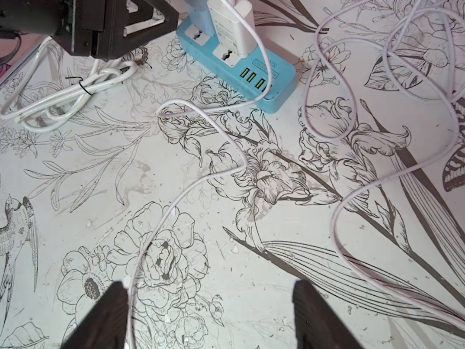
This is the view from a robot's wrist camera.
Along the approach axis only, how far from the fingertips to the blue power strip at (243,73)?
A: 5.0 in
B: 20.5 in
C: 41.6 in
D: 10.1 in
=> D
Camera view: the blue power strip at (243,73) left or right of the gripper?
A: left
B: right
=> B
